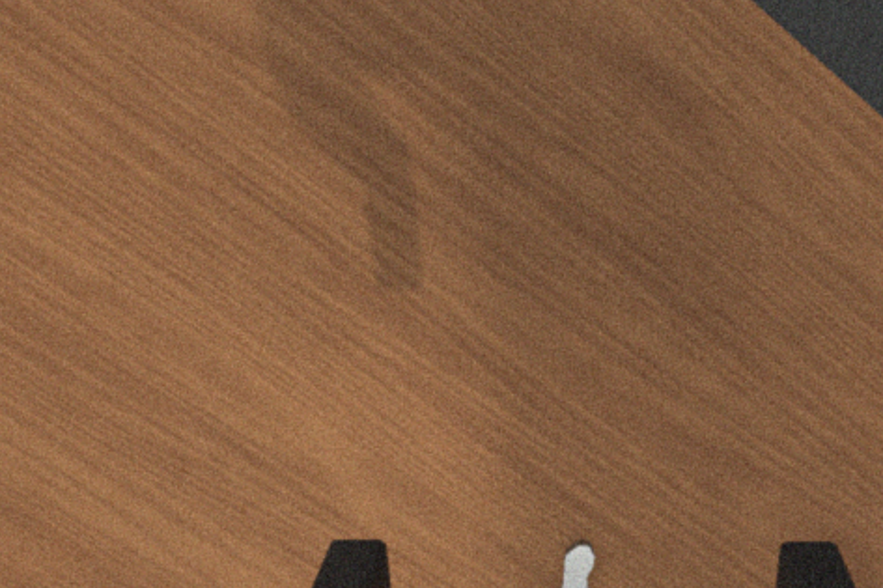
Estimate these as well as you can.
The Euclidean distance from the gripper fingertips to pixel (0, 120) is 142 mm.
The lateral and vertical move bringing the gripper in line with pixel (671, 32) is 16 mm to the right and 81 mm up.
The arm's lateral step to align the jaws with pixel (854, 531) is 64 mm to the right.
